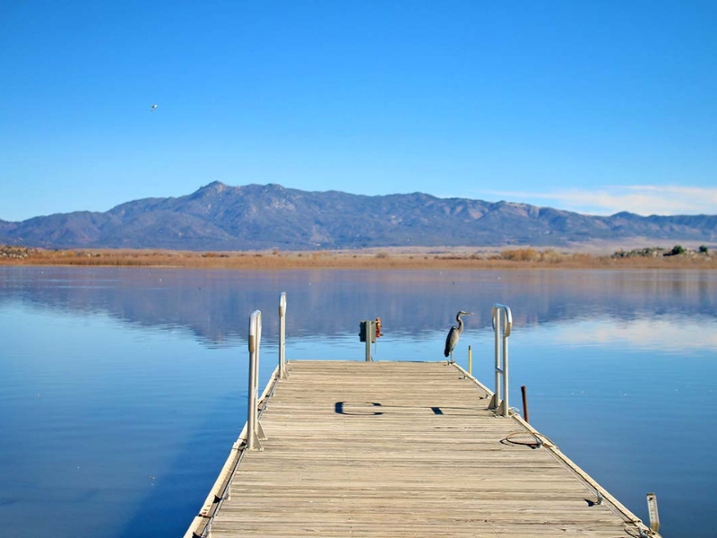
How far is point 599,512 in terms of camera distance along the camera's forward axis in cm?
679

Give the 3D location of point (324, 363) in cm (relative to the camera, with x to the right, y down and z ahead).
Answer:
(-61, 173, 1561)

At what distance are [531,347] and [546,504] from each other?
16282 millimetres

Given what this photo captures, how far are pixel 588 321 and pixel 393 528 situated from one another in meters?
25.2

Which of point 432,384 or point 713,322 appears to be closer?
point 432,384

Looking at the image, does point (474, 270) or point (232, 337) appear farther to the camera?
point (474, 270)

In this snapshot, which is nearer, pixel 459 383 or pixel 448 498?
pixel 448 498

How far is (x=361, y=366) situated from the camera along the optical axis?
15.4 meters

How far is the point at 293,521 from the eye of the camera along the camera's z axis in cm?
652

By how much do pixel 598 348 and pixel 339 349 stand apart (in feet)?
23.1

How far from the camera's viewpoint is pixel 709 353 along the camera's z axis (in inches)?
867

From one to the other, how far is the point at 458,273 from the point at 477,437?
64.4 metres

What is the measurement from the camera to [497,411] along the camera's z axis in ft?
35.4

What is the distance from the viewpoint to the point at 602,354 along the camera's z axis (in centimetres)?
2165

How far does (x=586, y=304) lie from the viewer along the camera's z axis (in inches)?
1498

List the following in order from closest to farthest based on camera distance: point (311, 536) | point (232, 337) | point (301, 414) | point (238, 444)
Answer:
point (311, 536) < point (238, 444) < point (301, 414) < point (232, 337)

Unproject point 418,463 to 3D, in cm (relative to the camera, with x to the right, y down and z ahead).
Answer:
(58, 188, 824)

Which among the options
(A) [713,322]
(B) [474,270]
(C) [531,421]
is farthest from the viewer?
(B) [474,270]

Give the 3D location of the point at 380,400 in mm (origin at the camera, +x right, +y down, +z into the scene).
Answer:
(306, 1828, 11857)

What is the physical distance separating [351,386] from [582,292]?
3563 centimetres

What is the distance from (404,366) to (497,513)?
894 cm

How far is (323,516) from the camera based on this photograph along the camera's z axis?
261 inches

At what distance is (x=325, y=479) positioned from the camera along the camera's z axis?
299 inches
